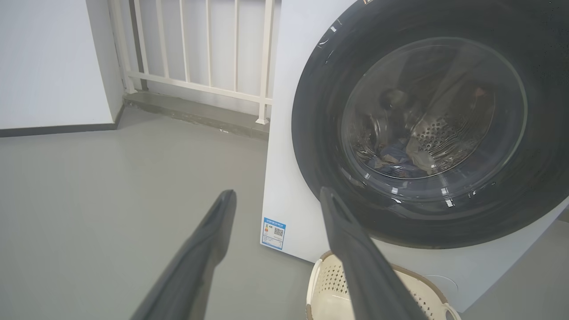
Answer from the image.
- shallower of the point at [289, 240] and the point at [406, 90]: The point at [406, 90]
- the point at [400, 30] camera distance: 321 mm
- distance the point at [78, 137] to the point at [392, 256]: 1633 mm
